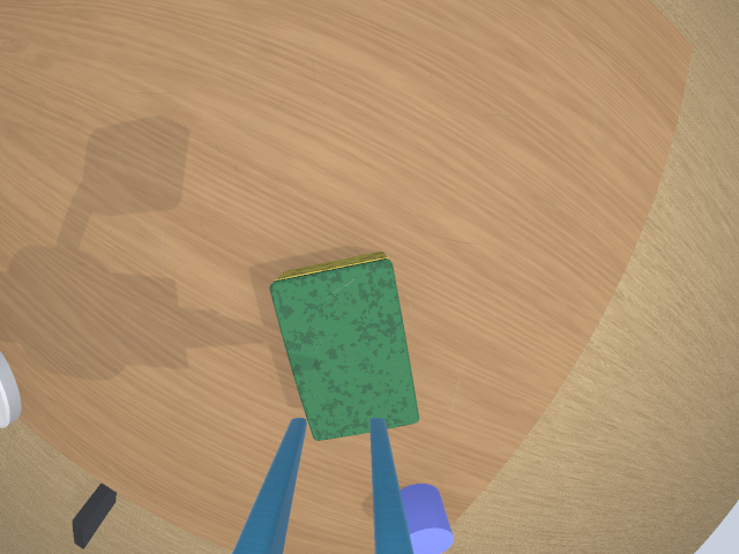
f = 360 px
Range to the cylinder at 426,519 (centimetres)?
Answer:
about 19.0 cm
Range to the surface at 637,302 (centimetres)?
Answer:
about 110.7 cm
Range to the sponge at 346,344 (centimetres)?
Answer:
about 16.6 cm
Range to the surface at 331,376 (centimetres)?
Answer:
about 16.9 cm
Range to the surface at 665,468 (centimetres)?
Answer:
about 133.1 cm
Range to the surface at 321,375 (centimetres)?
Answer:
about 16.8 cm
